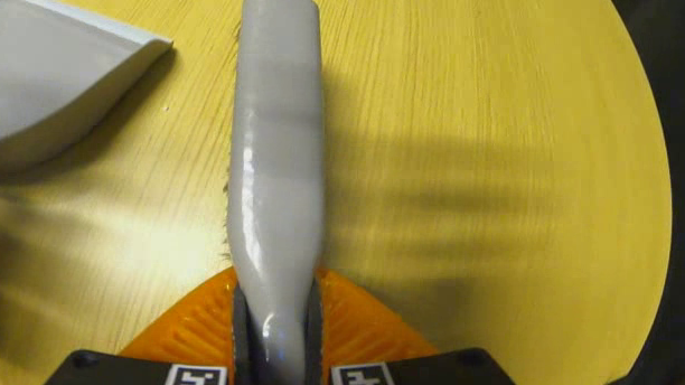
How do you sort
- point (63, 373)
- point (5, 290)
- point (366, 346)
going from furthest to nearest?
1. point (5, 290)
2. point (366, 346)
3. point (63, 373)

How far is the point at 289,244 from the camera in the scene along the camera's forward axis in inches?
4.59

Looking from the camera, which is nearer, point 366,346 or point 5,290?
point 366,346

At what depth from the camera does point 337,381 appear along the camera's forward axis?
0.074 metres

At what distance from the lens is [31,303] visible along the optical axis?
5.41 inches

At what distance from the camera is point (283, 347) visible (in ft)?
0.351

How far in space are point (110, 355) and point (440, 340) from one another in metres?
0.166

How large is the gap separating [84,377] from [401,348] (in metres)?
0.082

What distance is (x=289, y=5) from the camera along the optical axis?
13.5 cm

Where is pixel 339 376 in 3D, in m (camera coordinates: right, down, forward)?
(0.002, 0.049, 0.076)

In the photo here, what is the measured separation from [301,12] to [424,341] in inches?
5.71

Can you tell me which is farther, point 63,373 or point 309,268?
point 309,268

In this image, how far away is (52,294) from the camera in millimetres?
143

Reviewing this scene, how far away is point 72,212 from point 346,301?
5.86 inches

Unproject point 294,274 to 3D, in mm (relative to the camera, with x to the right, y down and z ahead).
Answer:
(-14, 30, 115)

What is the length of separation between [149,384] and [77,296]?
125mm

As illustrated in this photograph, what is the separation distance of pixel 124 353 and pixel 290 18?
148 mm

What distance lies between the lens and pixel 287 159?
122 millimetres

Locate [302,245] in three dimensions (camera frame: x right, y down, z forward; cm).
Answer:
(-1.2, 1.9, 11.8)

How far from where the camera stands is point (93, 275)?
15.2cm

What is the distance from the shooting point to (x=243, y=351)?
9.0 centimetres

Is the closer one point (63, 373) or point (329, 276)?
point (63, 373)

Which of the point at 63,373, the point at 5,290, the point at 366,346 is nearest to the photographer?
the point at 63,373
